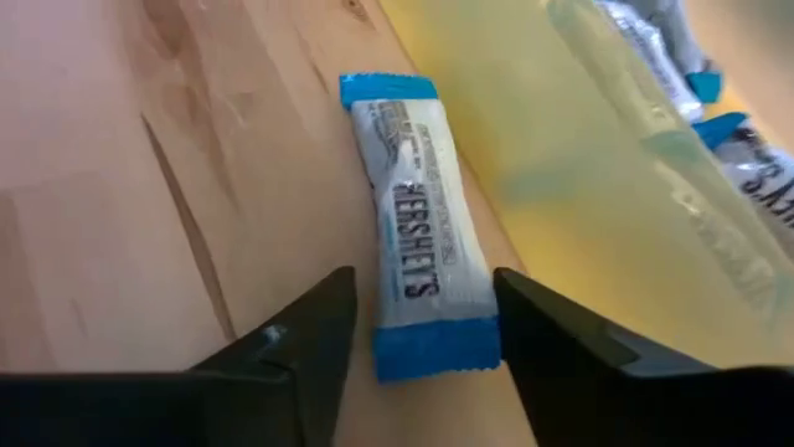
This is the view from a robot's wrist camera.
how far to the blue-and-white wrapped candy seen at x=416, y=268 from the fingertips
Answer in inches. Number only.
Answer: 0.4
